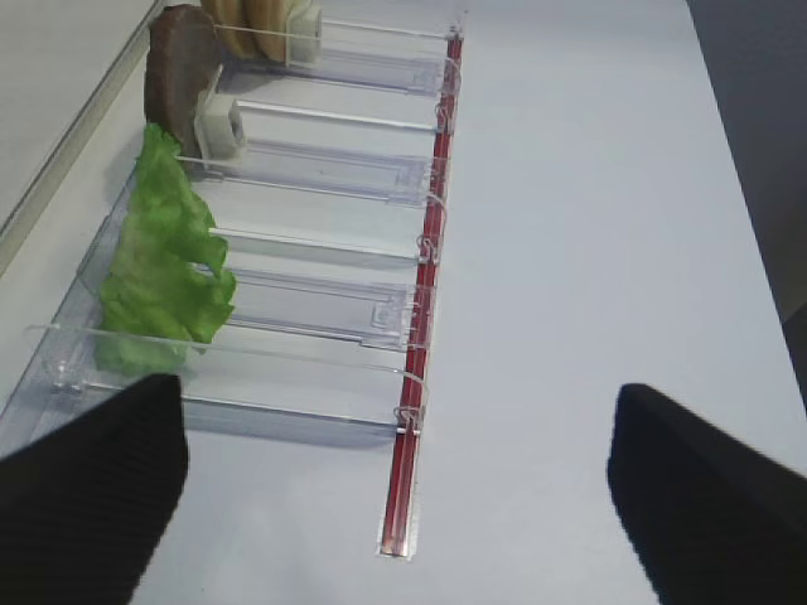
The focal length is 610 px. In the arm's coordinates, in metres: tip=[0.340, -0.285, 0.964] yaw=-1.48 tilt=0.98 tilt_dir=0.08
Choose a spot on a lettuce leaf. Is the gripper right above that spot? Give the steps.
Lettuce leaf: at (158, 270)
Going straight down, the gripper lands at: (397, 571)
Gap right in the image: about -0.108 m
Gap up in the image: about 0.114 m
Image right, in the arm's axes = (cos(yaw), sin(yaw)) = (cos(-1.48), sin(-1.48)) = (0.091, -0.996)
Image up, in the arm's axes = (-sin(yaw), cos(yaw)) = (0.996, 0.091)
Move = gap right * image right + gap up * image up = -0.108 * (0.091, -0.996) + 0.114 * (0.996, 0.091) = (0.104, 0.118) m
Goal = tip + move = (0.340, -0.285) + (0.104, 0.118) = (0.444, -0.167) m
Distance to move = sqrt(0.104^2 + 0.118^2) = 0.157 m
Lined up (within 0.02 m)? 0.157 >= 0.02, so no
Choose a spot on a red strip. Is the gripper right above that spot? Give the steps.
Red strip: at (423, 316)
Going straight down, the gripper lands at: (397, 571)
Gap right in the image: about 0.014 m
Gap up in the image: about 0.128 m
Image right, in the arm's axes = (cos(yaw), sin(yaw)) = (cos(-1.48), sin(-1.48)) = (0.091, -0.996)
Image up, in the arm's axes = (-sin(yaw), cos(yaw)) = (0.996, 0.091)
Move = gap right * image right + gap up * image up = 0.014 * (0.091, -0.996) + 0.128 * (0.996, 0.091) = (0.129, -0.002) m
Goal = tip + move = (0.340, -0.285) + (0.129, -0.002) = (0.469, -0.287) m
Distance to move = sqrt(0.129^2 + (-0.002)^2) = 0.129 m
Lined up (within 0.02 m)? 0.129 >= 0.02, so no
